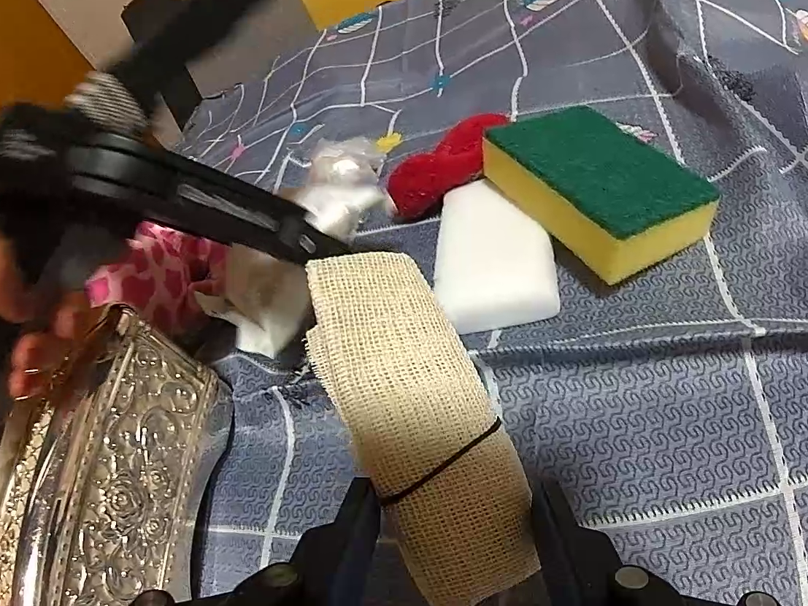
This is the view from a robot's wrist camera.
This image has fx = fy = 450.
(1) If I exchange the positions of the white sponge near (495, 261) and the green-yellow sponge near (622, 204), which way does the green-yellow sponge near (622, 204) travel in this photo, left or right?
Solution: left
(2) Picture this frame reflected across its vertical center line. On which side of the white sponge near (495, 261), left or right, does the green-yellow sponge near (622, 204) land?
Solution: left
